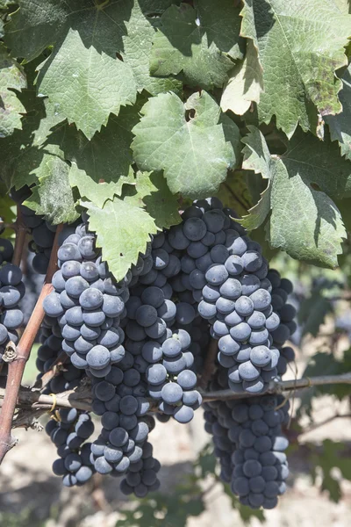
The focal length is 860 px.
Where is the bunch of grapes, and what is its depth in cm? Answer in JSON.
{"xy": [72, 445], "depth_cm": 63.7}
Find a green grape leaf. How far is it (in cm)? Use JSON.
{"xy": [301, 197], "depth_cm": 57.6}
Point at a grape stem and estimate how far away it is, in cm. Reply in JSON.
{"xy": [19, 237], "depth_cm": 59.2}
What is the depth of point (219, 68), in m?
0.548
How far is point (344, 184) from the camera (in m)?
0.587
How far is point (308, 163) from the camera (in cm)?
58.6
